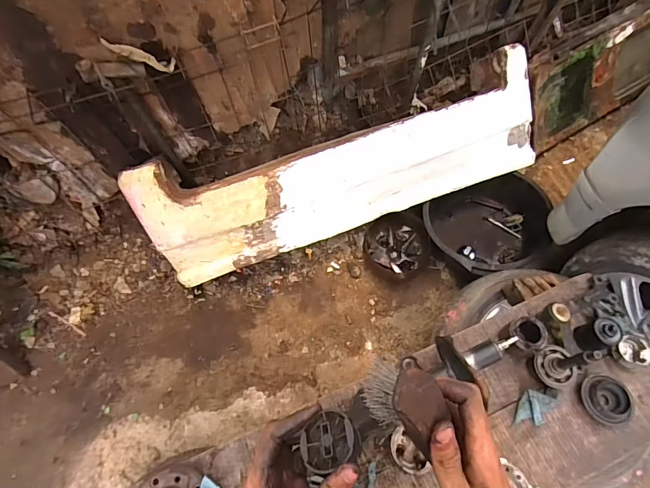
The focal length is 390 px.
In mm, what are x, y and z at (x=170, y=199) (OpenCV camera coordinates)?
(-444, -129, 1149)

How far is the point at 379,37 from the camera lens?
1329 millimetres

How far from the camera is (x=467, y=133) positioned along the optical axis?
4.350 ft

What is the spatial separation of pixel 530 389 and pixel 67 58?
1271 millimetres

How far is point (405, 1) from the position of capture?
1307mm

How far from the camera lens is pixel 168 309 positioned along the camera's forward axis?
1406 mm

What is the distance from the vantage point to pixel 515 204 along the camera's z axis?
1515 millimetres

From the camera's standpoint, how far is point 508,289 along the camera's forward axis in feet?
3.468

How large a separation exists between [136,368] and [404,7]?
1.503m

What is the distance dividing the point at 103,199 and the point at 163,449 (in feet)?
2.712

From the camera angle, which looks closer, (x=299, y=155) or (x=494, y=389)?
(x=494, y=389)

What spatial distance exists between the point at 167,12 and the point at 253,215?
573mm

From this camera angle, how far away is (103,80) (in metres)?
0.916

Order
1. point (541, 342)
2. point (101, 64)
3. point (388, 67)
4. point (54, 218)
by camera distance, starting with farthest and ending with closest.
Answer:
point (388, 67), point (54, 218), point (101, 64), point (541, 342)

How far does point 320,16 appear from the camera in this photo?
1144 millimetres

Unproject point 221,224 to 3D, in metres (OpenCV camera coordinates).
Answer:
(-0.323, -0.060, 1.242)

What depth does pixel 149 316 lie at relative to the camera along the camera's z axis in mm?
1392

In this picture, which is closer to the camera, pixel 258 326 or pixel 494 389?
pixel 494 389

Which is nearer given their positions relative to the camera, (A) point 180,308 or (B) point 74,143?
(B) point 74,143

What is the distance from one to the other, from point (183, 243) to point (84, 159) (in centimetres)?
37.8

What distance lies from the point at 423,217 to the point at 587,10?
3.718ft

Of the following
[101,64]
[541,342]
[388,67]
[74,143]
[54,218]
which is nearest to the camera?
[541,342]

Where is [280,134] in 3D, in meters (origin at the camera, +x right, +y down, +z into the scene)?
(-0.167, -0.412, 1.482)
